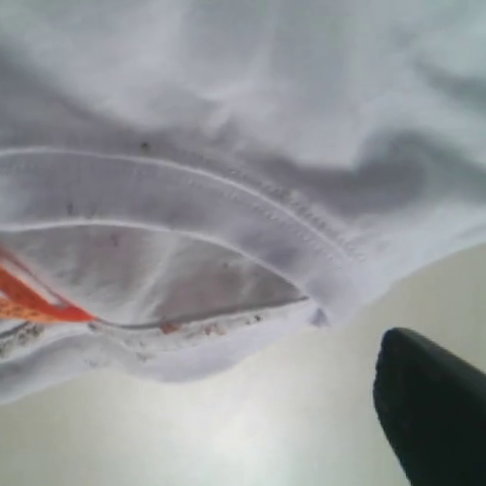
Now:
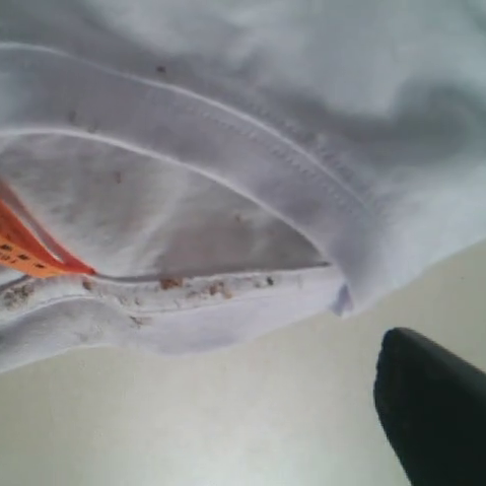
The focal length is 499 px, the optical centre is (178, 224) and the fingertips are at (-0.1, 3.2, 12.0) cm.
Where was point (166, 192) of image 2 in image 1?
[160, 250]
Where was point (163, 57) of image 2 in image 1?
[146, 133]
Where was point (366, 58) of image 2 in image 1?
[331, 119]
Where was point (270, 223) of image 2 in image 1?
[254, 267]
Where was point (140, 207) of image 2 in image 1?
[138, 267]
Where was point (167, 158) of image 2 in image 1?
[159, 228]
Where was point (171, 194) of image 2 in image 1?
[165, 251]
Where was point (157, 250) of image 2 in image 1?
[157, 301]
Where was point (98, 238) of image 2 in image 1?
[103, 296]
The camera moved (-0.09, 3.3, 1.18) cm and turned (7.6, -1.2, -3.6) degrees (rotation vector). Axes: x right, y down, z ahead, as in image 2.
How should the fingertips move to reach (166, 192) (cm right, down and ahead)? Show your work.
Match in image 1: (160, 250)
Lens distortion: small
With the camera's turn undone = (160, 250) rotated by (-7.6, 1.2, 3.6) degrees = (167, 316)
Shift in y = 316 - 192 = 124 px
Pixels from centre = 316 - 224 = 92 px
Depth = (focal length × move down - pixels from centre × move ahead) / shift = (499 × 3.3 - 92 × 1.18) / 124 = (1646.7 - 108.56) / 124 = 1538.14 / 124 = 12.4 cm
Right of the camera = (x - centre x) × depth / focal length = (166 - 178) × 12.4 / 499 = -0.3 cm
Down from the camera = (y - centre y) × depth / focal length = (192 - 224) × 12.4 / 499 = -0.8 cm
Offset = (right, down, depth) - fingertips = (-0.3, -0.8, 12.4) - (-0.1, 3.2, 12.0) = (-0.2, -4.0, 0.4) cm
Would the fingertips close on that exact spot? no
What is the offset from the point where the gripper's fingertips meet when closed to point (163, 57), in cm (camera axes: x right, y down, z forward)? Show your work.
Match in image 1: (146, 133)
Lens distortion: small
With the camera's turn undone = (146, 133) rotated by (-7.6, 1.2, 3.6) degrees = (161, 199)
Shift in y = 199 - 57 = 142 px
Pixels from centre = 199 - 224 = -25 px
Depth = (focal length × move down - pixels from centre × move ahead) / shift = (499 × 3.3 - (-25) × 1.18) / 142 = (1646.7 - (-29.5)) / 142 = 1676.2 / 142 = 11.8 cm
Right of the camera = (x - centre x) × depth / focal length = (163 - 178) × 11.8 / 499 = -0.4 cm
Down from the camera = (y - centre y) × depth / focal length = (57 - 224) × 11.8 / 499 = -3.9 cm
Offset = (right, down, depth) - fingertips = (-0.4, -3.9, 11.8) - (-0.1, 3.2, 12.0) = (-0.3, -7.1, -0.2) cm
Would the fingertips close on that exact spot? no
